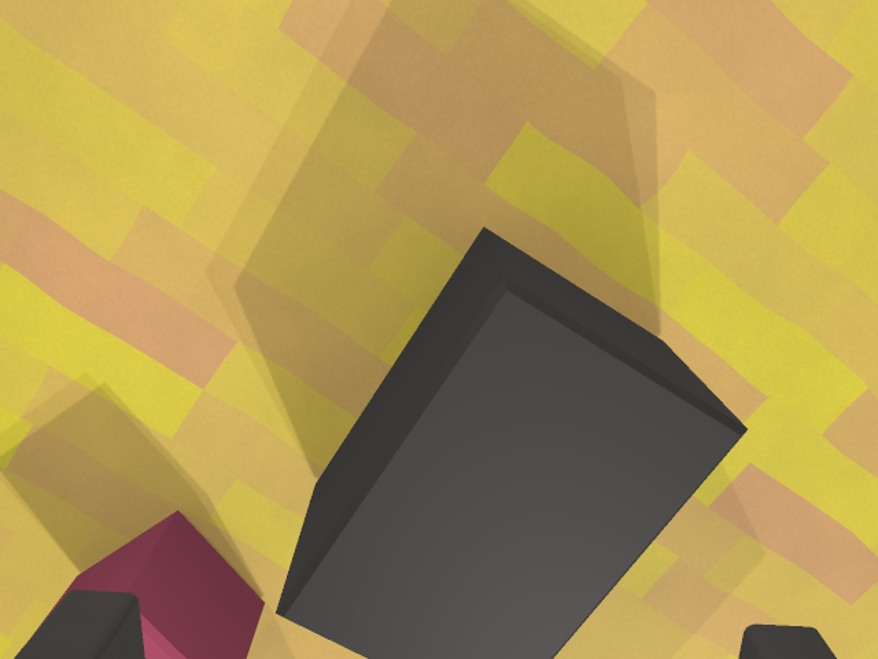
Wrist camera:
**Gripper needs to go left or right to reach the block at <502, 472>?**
right

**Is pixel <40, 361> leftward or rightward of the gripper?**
left

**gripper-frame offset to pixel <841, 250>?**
8.9 centimetres to the right, then 3.7 centimetres up, then 8.5 centimetres forward

